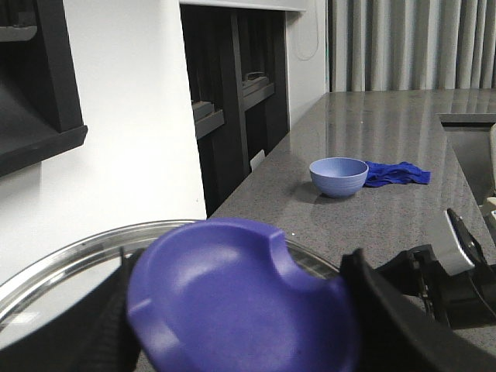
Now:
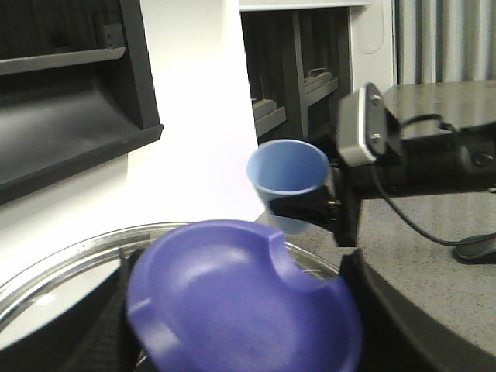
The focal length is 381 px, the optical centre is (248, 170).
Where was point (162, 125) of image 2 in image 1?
[86, 127]
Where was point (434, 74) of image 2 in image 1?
[364, 83]
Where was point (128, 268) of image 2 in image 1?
on the gripper
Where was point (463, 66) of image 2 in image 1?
[389, 76]
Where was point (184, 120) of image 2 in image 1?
[115, 121]
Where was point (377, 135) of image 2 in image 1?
moved
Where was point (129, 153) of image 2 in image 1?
[43, 162]
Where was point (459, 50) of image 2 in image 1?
[386, 61]
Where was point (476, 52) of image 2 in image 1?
[401, 63]
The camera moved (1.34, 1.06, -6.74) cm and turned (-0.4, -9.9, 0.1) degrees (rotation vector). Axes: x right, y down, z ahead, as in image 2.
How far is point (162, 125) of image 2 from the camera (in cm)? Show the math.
In image 1: (86, 127)
Lens distortion: small
Corrected for the turn = (86, 127) rotated by (0.4, 9.9, -0.1) degrees = (159, 127)
Shift in x = 159 - 162 = -3 px, too small to triangulate
Depth by eye ≈ 53.7 cm
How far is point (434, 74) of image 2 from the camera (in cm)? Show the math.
In image 1: (364, 83)
Lens distortion: small
Corrected for the turn = (364, 83) rotated by (0.4, 9.9, -0.1) degrees = (441, 74)
Shift in x = 441 - 434 = 7 px, too small to triangulate
Depth by eye ≈ 234.3 cm
